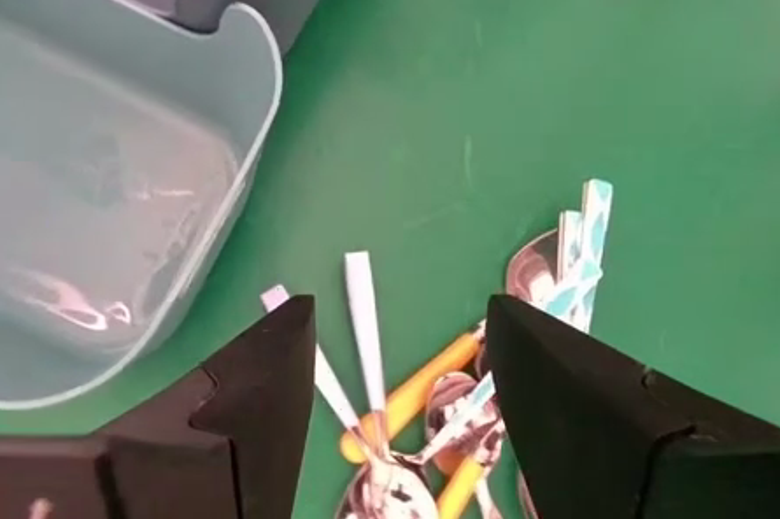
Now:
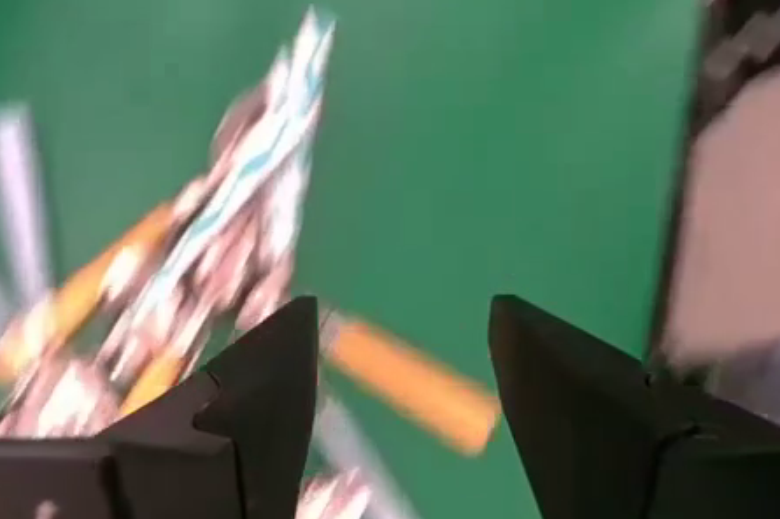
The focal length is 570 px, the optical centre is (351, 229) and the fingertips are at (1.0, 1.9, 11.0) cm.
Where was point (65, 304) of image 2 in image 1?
[395, 410]
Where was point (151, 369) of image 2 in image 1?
[463, 470]
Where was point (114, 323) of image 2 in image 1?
[434, 429]
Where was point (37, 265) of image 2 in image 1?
[377, 379]
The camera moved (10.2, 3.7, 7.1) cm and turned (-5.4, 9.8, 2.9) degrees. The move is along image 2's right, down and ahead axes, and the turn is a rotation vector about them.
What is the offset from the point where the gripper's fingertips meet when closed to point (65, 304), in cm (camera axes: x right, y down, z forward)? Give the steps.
Match in image 1: (395, 410)
Lens distortion: small
Corrected for the turn = (395, 410) rotated by (5.4, -9.8, -2.9) degrees = (305, 352)
Shift in x = 305 − 65 = 240 px
Pixels from centre = 305 − 351 = -46 px
Depth = (focal length × move right − pixels from centre × move ahead) ÷ shift = (570 × 10.2 − (-46) × 7.1) ÷ 240 = (5814 − (-326.6)) ÷ 240 = 6140.6 ÷ 240 = 25.6 cm
Right of the camera ≈ -13.0 cm
Down from the camera ≈ 3.4 cm
Offset = (right, down, depth) − fingertips = (-13.0, 3.4, 25.6) − (1.0, 1.9, 11.0) = (-14.0, 1.5, 14.6) cm
Is that point where the fingertips would close? no
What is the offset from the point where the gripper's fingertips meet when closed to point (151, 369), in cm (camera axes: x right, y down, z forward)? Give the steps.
Match in image 1: (463, 470)
Lens distortion: small
Corrected for the turn = (463, 470) rotated by (5.4, -9.8, -2.9) degrees = (372, 402)
Shift in x = 372 − 151 = 221 px
Pixels from centre = 372 − 351 = 21 px
Depth = (focal length × move right − pixels from centre × move ahead) ÷ shift = (570 × 10.2 − 21 × 7.1) ÷ 221 = (5814 − 149.1) ÷ 221 = 5664.9 ÷ 221 = 25.6 cm
Right of the camera = (x − centre x) × depth ÷ focal length = (151 − 351) × 25.6 ÷ 570 = -9.0 cm
Down from the camera = (y − centre y) × depth ÷ focal length = (369 − 229) × 25.6 ÷ 570 = 6.3 cm
Offset = (right, down, depth) − fingertips = (-9.0, 6.3, 25.6) − (1.0, 1.9, 11.0) = (-10.0, 4.4, 14.6) cm
Is that point where the fingertips would close? no
